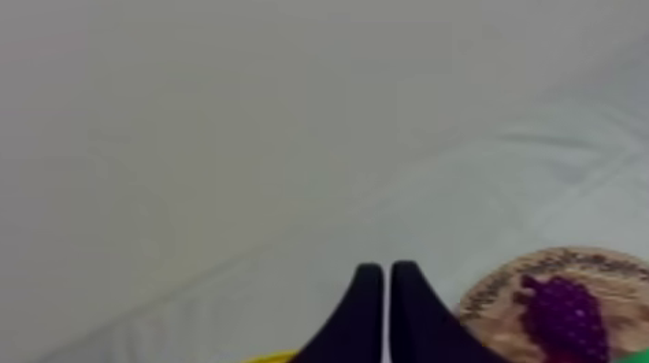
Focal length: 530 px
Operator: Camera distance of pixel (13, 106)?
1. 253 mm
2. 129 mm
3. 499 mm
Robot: 3
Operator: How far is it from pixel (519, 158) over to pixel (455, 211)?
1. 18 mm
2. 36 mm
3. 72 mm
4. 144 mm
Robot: 4
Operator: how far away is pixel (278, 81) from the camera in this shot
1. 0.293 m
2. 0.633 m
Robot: 2
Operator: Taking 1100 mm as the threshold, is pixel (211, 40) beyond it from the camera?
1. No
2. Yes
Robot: 1
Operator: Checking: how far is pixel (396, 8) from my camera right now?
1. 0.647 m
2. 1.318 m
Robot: 1
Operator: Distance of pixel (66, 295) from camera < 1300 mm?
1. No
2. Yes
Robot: 2
